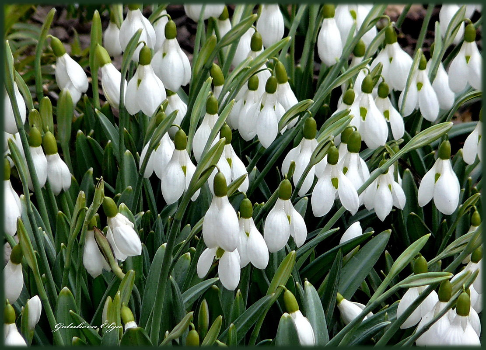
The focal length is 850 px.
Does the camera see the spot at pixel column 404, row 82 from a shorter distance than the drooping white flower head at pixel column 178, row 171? no
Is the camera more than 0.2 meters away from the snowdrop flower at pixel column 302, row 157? yes
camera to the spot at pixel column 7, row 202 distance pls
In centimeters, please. about 32.1 centimeters
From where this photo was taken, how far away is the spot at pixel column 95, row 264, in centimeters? about 32.2 centimeters
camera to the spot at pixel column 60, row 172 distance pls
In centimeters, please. about 36.5 centimeters
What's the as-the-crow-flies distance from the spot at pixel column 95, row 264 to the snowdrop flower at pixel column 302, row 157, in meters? about 0.099 meters
